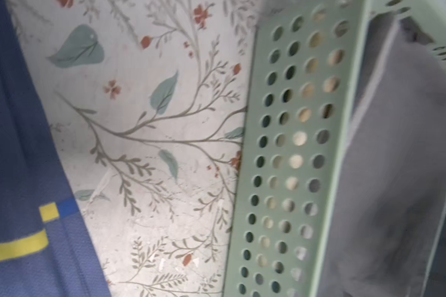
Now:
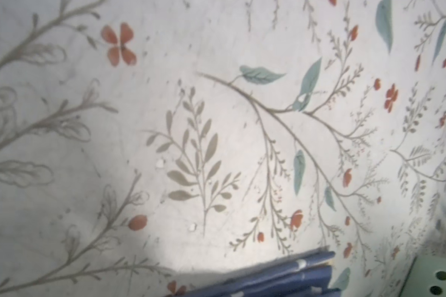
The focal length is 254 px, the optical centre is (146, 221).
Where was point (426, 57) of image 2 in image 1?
out of view
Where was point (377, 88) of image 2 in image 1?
out of view
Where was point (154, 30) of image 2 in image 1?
out of view
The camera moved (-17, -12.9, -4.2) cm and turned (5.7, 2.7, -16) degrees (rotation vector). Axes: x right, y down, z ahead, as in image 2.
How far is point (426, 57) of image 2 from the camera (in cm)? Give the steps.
Same point in image 1: out of view, so can't triangulate
Estimated depth ≈ 17.9 cm
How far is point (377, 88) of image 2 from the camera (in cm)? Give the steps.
Same point in image 1: out of view, so can't triangulate
Estimated depth ≈ 15.7 cm
